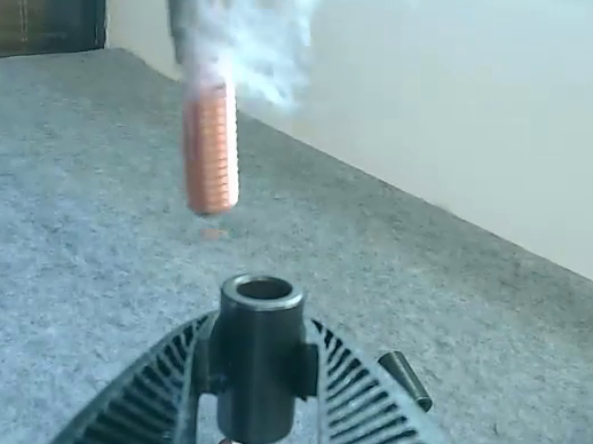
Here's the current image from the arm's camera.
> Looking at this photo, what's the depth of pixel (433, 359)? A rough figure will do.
About 32 centimeters.
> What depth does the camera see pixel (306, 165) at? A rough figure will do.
Somewhere near 53 centimeters.
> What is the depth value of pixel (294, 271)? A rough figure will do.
Its depth is about 37 centimeters.
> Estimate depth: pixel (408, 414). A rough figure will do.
9 centimeters from the camera.
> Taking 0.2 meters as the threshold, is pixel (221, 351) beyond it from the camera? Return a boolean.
false
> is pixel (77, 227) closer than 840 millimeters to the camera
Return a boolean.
true
